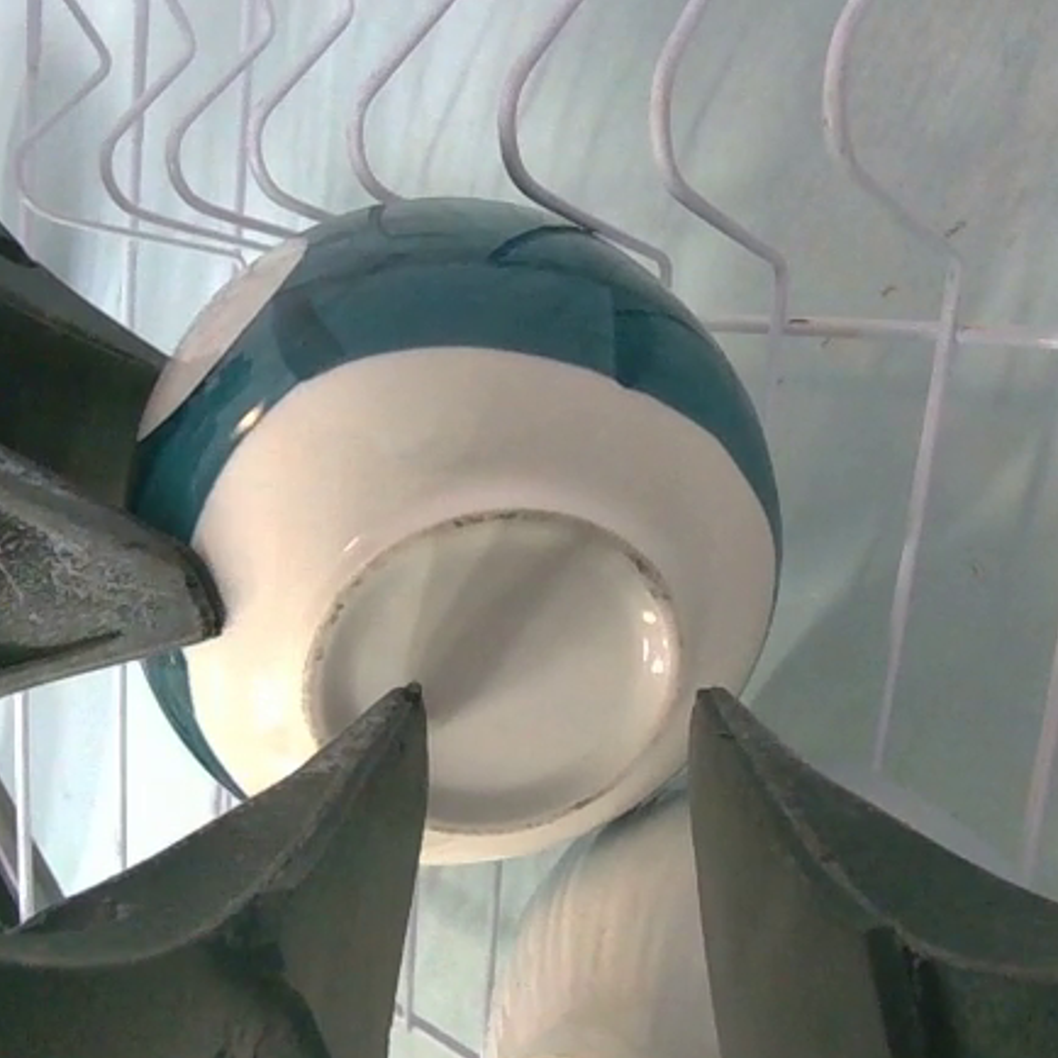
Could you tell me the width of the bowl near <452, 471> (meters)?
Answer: 0.086
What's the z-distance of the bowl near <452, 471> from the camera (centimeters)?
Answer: 14.3
